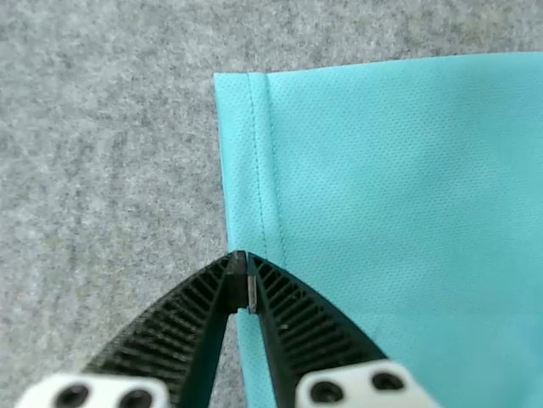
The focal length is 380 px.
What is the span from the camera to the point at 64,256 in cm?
14.5

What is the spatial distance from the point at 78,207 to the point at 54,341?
50mm

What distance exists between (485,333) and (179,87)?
0.142m

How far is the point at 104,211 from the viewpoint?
0.145 m

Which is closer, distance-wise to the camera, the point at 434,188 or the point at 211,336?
the point at 211,336

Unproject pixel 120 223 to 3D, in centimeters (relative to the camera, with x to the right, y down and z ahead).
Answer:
(-5.3, 0.9, 14.5)

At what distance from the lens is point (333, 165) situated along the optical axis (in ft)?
0.460

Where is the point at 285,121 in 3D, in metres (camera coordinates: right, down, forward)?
(0.009, -0.028, 0.140)

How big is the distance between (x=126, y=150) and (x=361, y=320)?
10.6cm

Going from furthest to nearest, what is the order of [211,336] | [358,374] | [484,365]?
[484,365] → [211,336] → [358,374]

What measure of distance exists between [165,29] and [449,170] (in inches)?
4.63

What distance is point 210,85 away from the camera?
0.148 meters

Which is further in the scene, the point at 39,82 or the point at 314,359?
the point at 39,82

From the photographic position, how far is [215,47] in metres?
0.148

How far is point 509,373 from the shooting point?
135 millimetres

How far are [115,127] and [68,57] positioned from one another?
3.2 centimetres

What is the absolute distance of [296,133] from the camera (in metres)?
0.140

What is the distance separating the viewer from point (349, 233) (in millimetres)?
139

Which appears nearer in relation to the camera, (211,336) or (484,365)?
(211,336)

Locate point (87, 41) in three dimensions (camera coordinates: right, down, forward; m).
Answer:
(-0.065, -0.060, 0.146)

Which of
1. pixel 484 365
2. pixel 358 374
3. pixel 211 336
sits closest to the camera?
pixel 358 374

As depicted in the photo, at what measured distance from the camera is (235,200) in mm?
138

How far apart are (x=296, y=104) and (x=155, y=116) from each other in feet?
0.174
